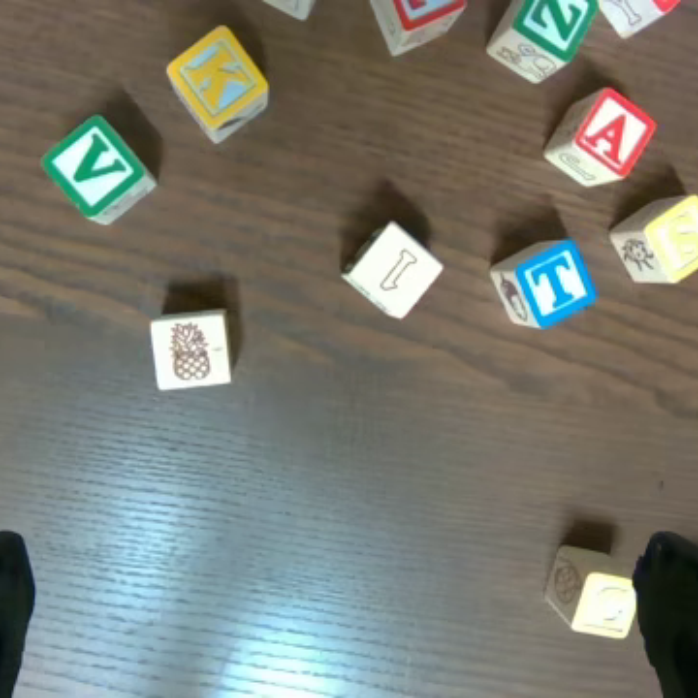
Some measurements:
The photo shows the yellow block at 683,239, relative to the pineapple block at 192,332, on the right.
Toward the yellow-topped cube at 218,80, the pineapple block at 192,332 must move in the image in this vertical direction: up.
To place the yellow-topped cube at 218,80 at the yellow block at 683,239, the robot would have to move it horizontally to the right in the image.
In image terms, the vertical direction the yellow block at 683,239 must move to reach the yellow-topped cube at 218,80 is up.
